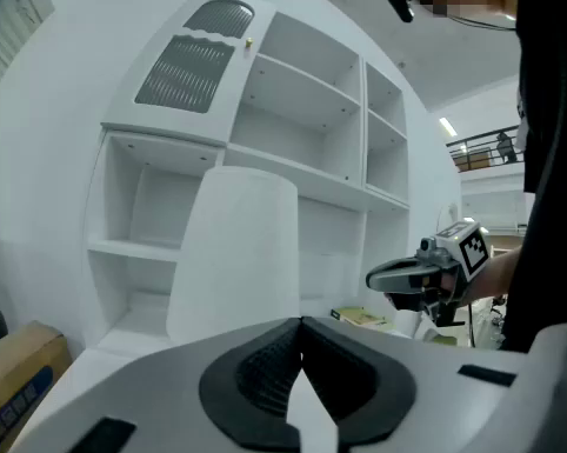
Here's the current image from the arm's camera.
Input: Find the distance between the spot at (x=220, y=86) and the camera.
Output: Depth: 36 cm.
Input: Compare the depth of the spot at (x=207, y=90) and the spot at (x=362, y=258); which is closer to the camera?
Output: The spot at (x=207, y=90), by the look of it.
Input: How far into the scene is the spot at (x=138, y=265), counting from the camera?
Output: I'd say 52 cm.
